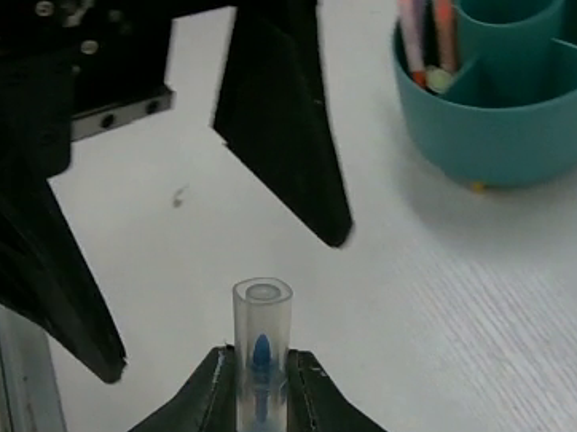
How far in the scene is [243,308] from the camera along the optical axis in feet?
0.45

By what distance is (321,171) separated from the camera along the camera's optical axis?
21.8cm

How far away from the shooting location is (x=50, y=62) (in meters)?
0.18

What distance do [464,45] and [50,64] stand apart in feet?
0.98

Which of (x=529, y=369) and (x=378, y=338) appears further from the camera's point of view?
(x=378, y=338)

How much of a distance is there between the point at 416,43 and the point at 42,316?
0.34 m

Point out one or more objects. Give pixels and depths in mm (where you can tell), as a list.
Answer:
- teal tub [553,102]: 373 mm
- clear cap [262,402]

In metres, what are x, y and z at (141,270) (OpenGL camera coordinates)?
(-0.118, -0.044, -0.498)

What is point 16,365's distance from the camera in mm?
475

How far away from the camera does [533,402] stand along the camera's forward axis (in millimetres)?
365

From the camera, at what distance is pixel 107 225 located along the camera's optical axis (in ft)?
1.76

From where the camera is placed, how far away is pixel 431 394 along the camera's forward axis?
38.3cm

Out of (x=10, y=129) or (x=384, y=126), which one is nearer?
(x=10, y=129)

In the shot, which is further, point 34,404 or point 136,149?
point 136,149

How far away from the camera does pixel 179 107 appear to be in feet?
1.97

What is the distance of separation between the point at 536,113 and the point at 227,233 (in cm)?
23.8

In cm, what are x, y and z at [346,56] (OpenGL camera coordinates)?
(5.2, 14.2, -58.1)

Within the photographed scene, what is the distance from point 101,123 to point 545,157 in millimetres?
300
